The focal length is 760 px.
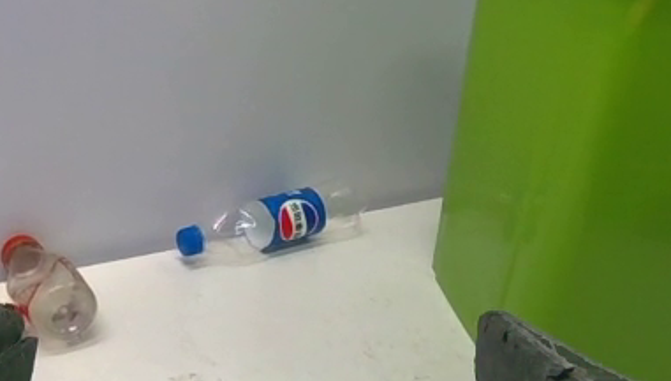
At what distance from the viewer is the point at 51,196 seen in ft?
2.392

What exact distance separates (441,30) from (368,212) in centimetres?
24.0

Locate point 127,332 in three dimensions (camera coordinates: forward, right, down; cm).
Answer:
(67.9, -19.1, 13.0)

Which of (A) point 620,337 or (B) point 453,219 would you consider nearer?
(A) point 620,337

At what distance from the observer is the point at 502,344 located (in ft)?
0.435

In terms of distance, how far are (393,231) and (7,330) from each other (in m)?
0.827

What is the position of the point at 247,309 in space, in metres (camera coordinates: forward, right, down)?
(0.742, -0.087, 0.117)

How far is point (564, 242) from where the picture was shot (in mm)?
628

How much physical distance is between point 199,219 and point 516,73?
374mm

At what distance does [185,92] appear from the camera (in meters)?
0.771

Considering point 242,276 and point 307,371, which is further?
point 242,276

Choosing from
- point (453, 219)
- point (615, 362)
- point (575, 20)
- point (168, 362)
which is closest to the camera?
point (575, 20)

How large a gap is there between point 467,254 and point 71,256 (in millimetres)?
405

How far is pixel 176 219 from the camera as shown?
2.716ft

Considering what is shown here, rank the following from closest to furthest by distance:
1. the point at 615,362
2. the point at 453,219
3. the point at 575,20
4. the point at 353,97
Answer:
1. the point at 575,20
2. the point at 615,362
3. the point at 453,219
4. the point at 353,97

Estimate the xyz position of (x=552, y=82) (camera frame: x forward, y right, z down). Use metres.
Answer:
(0.623, 0.170, -0.085)

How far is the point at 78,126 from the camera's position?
2.349 feet

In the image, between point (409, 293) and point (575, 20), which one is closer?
point (575, 20)

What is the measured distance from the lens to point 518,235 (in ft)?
2.203

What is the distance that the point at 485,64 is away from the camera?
0.734 meters

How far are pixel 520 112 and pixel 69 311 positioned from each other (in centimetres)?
41.9

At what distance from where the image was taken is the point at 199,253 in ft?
2.598

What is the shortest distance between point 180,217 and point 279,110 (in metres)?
0.161
